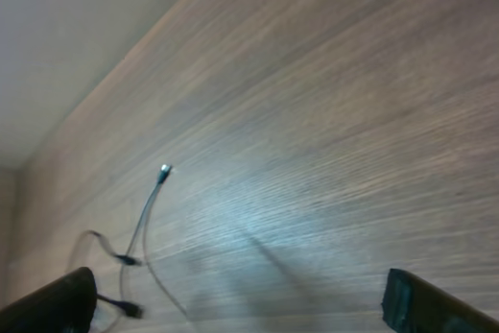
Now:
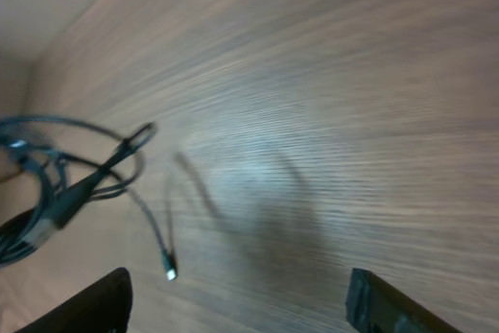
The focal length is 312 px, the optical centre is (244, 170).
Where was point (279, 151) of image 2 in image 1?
[265, 176]
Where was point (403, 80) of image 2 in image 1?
[336, 105]
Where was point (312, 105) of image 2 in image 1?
[280, 137]
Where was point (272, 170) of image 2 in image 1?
[263, 191]
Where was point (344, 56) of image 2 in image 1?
[294, 99]
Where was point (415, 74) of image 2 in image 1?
[342, 100]
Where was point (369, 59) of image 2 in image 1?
[311, 97]
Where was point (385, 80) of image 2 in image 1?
[324, 108]
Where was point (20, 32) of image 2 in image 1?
[8, 143]
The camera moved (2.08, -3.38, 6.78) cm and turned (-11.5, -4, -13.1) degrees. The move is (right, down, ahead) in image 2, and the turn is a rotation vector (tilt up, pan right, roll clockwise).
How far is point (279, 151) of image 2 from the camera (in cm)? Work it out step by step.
Match in image 1: (265, 176)
Lens distortion: small
Without the rotation = (265, 176) rotated by (11.5, 4, 13.1) degrees = (293, 120)
Parallax in y = 120 - 151 = -31 px
Pixels from centre = 120 - 170 = -50 px
Depth = (focal length · move down - pixels from centre · move ahead) / parallax = (312 · (-3.38) - (-50) · 6.78) / (-31) = (-1054.56 - (-339)) / (-31) = -715.56 / (-31) = 23.1 cm
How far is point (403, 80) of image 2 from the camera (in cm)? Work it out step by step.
Match in image 1: (336, 105)
Lens distortion: small
Without the rotation = (336, 105) rotated by (11.5, 4, 13.1) degrees = (387, 62)
Parallax in y = 62 - 80 = -18 px
Pixels from centre = 62 - 170 = -108 px
Depth = (focal length · move down - pixels from centre · move ahead) / parallax = (312 · (-3.38) - (-108) · 6.78) / (-18) = (-1054.56 - (-732.24)) / (-18) = -322.32 / (-18) = 17.9 cm
